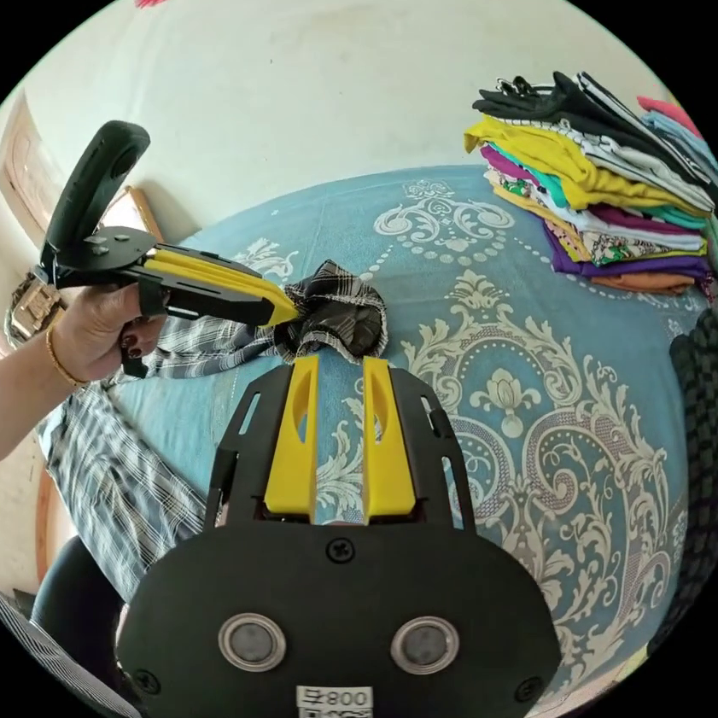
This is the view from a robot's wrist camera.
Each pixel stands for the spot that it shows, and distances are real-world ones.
Point (x=520, y=379) and point (x=388, y=465) are 19 cm apart.
Point (x=475, y=363) and point (x=343, y=426) are 14 cm apart.
Point (x=425, y=346) and point (x=172, y=377) are 38 cm apart.
As for point (x=343, y=401) and point (x=388, y=465), the farther away is point (x=343, y=401).
The distance between the camera and point (x=343, y=426) comes out to 21 cm.
From where the picture was taken, point (x=520, y=379) is about 19 cm away.
Along the camera's viewing axis, point (x=475, y=363) is 21 cm out.
Of point (x=425, y=346) and point (x=172, y=377), nearest the camera position is point (x=425, y=346).
